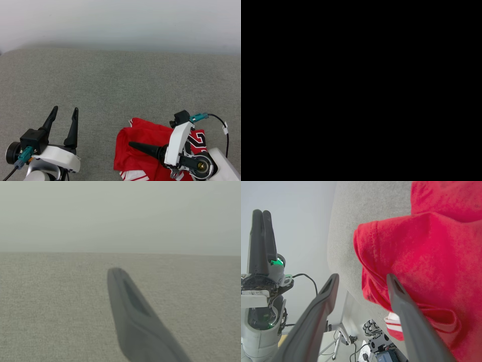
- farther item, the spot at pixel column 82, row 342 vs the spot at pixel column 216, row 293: The spot at pixel column 216, row 293
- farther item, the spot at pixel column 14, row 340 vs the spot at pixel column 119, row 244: The spot at pixel column 119, row 244
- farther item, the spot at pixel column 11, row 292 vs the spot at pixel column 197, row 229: The spot at pixel column 197, row 229
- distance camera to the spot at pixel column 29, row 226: 23.9 in
